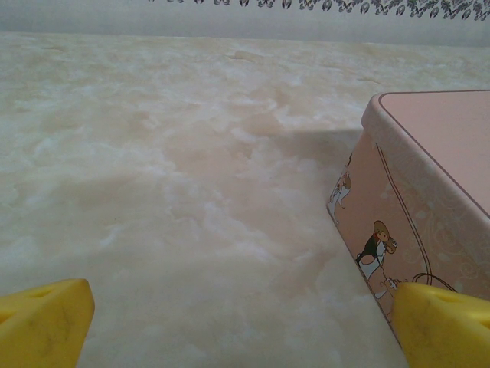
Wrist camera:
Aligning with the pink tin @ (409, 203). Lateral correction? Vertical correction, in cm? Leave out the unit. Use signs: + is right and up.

7.8, 0.4

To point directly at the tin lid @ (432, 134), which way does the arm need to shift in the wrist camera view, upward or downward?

up

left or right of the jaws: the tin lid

right

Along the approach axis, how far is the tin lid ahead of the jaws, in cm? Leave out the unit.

6.6

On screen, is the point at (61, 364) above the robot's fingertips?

no

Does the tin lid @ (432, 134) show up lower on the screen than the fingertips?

no

